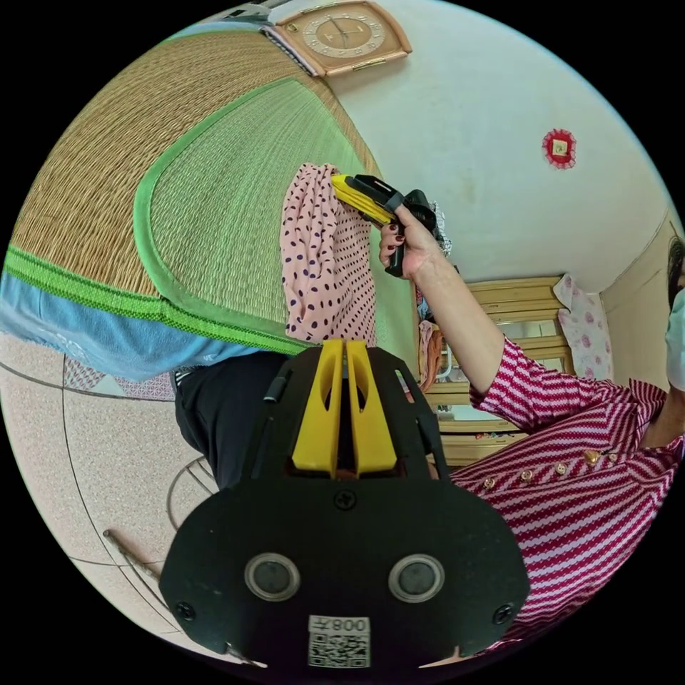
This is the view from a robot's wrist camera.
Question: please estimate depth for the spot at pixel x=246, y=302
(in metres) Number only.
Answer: 0.18

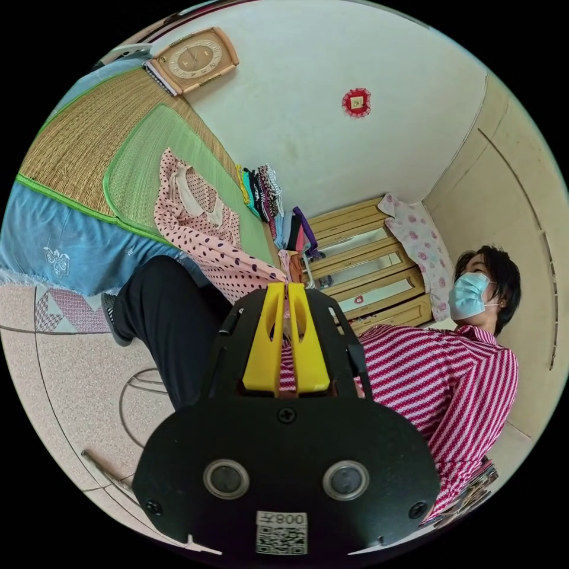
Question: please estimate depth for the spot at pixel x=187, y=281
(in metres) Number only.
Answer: 0.36

